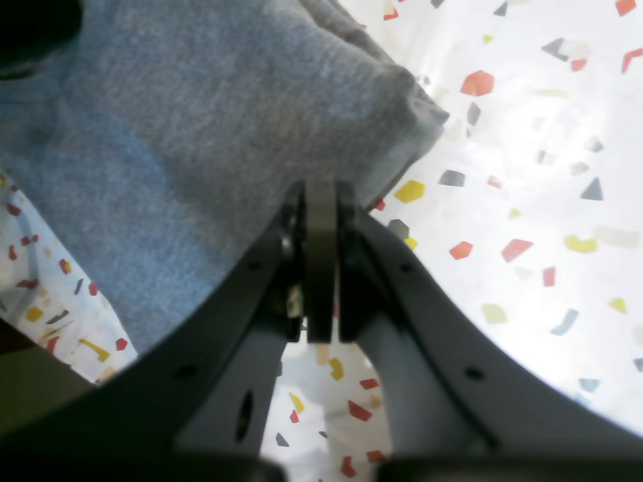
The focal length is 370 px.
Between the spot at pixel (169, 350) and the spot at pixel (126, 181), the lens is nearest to the spot at pixel (169, 350).
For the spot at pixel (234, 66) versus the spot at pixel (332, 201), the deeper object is the spot at pixel (234, 66).
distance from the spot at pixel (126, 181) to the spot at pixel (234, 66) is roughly ten centimetres
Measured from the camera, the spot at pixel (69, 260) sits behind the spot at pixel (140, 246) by five centimetres.
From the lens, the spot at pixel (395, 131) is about sixteen centimetres away.
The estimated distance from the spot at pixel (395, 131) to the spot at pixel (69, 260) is twenty-six centimetres.
